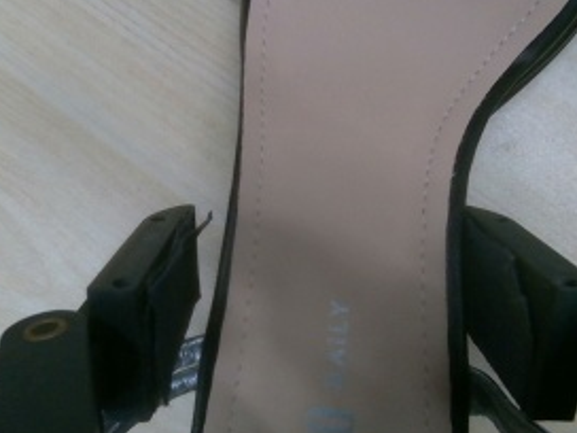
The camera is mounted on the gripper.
> Which lies at the greater depth: the point at (35, 289) or the point at (361, 204)?
the point at (35, 289)
> Where along the depth axis is the point at (126, 166), counting from the camera? A rough figure will do. Spell it out.
thirteen centimetres
> What's the range from the camera to the point at (401, 340)? A rough figure will do. Spell it out.
eight centimetres
> What distance is the point at (452, 181) from the camera at? A rough figure will do. Spell it out.
nine centimetres
